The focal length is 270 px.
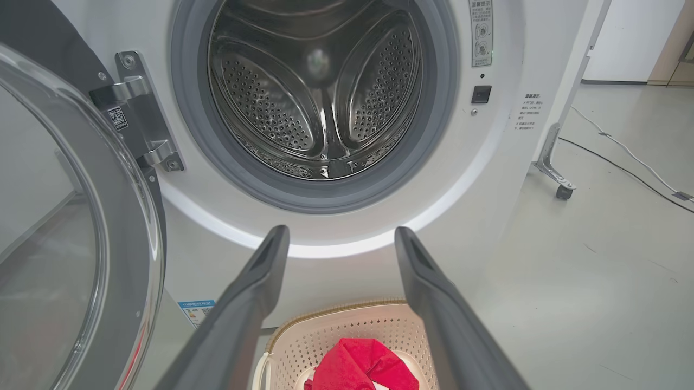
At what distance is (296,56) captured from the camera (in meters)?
0.587

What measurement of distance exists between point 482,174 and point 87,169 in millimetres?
415

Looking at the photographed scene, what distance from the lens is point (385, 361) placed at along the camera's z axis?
0.411m

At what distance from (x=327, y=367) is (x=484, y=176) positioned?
0.346m

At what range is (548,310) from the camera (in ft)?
1.851

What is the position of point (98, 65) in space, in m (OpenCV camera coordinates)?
(-0.218, -0.112, 0.222)

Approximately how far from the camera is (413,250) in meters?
0.084

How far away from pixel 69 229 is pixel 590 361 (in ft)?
2.538

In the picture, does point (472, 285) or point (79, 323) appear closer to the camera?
point (79, 323)

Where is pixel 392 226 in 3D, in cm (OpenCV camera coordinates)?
(7.1, 5.6, 41.8)

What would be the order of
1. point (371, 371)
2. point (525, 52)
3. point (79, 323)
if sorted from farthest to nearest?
point (371, 371), point (525, 52), point (79, 323)

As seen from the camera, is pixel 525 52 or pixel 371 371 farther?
pixel 371 371

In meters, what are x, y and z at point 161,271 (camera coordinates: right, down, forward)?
(-0.145, 0.062, 0.204)

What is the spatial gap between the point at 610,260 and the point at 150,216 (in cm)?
98.8

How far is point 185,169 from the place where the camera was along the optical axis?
337 millimetres

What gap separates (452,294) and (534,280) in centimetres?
73.0

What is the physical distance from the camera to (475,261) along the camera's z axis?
0.462m

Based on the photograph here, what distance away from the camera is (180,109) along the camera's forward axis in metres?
0.294

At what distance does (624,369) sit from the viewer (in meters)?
0.452

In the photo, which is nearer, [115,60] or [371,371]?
[115,60]

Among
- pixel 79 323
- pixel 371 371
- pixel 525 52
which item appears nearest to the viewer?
pixel 79 323

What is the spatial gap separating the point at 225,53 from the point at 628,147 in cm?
187.7

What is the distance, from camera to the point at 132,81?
253 mm
